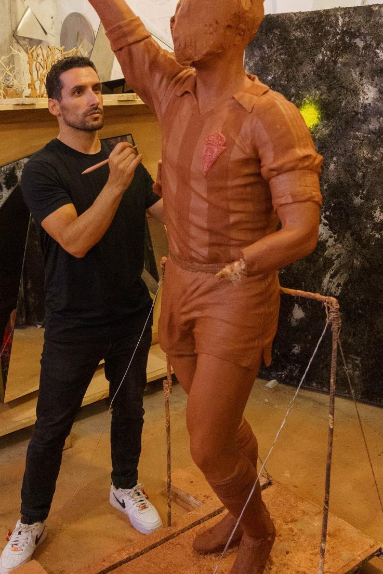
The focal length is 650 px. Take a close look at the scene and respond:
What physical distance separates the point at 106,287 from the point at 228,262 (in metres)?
0.73

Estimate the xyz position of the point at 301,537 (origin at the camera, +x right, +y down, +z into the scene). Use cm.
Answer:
(37, 86, 237)

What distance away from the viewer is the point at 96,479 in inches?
117

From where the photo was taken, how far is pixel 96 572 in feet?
7.21

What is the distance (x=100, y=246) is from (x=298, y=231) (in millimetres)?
974

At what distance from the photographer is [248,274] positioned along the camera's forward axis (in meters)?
1.51

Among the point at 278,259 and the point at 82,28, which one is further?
the point at 82,28

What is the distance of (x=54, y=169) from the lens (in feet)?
7.29

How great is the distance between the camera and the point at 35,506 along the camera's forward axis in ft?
7.95

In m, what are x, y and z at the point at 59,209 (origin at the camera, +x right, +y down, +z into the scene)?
(-0.44, -0.26, 2.15)

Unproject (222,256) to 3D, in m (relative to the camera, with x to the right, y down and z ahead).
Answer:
(0.08, -0.08, 1.70)

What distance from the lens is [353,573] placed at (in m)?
2.32

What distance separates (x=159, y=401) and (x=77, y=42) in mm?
3160

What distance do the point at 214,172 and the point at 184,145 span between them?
5.0 inches

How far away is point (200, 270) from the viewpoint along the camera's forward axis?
1.74 m

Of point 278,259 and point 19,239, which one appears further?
point 19,239

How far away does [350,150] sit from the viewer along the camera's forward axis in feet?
11.1

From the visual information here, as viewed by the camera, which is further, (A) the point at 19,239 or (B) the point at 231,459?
(A) the point at 19,239

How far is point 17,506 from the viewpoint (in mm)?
2801

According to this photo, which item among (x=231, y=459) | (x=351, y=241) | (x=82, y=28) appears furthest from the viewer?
(x=82, y=28)

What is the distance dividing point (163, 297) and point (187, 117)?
1.74 ft

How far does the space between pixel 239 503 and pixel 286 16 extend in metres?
2.49

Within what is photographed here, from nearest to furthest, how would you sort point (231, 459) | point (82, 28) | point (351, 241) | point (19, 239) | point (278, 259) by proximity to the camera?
point (278, 259), point (231, 459), point (19, 239), point (351, 241), point (82, 28)
